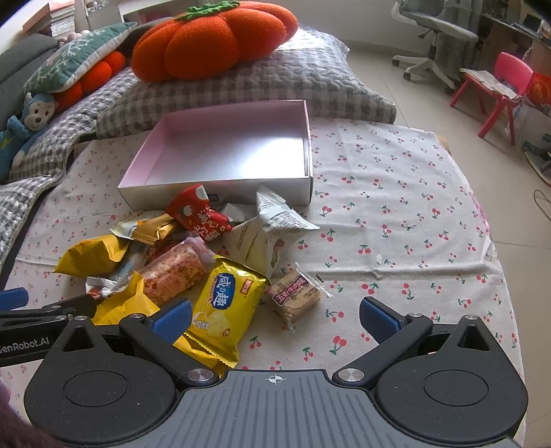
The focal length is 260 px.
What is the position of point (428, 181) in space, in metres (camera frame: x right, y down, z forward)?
(0.228, -0.085, 0.331)

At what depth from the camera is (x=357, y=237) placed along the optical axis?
11.12 inches

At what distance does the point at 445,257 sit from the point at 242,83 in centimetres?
43.8

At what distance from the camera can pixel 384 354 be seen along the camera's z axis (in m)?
0.064

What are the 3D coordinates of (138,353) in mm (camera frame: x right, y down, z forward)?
(-46, 38, 70)

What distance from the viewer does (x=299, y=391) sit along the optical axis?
52 mm

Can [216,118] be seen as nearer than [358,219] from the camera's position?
No

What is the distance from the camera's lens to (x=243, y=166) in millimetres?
360

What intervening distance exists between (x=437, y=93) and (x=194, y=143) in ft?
5.352

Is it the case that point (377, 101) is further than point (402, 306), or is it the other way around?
point (377, 101)

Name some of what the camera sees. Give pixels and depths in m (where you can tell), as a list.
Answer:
- yellow biscuit pack (226, 299): 0.220 m
- empty pink box (234, 155): 0.377 m
- red pack (198, 215): 0.249 m
- office chair (452, 27)
- small brown cake bar (294, 294): 0.227 m

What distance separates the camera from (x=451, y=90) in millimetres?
1216

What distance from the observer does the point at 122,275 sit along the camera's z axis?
251 millimetres

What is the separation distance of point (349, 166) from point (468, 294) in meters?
0.237

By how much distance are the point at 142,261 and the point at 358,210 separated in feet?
0.860

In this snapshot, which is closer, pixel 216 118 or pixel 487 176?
pixel 216 118

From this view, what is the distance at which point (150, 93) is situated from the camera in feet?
1.402

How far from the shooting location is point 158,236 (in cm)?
23.9
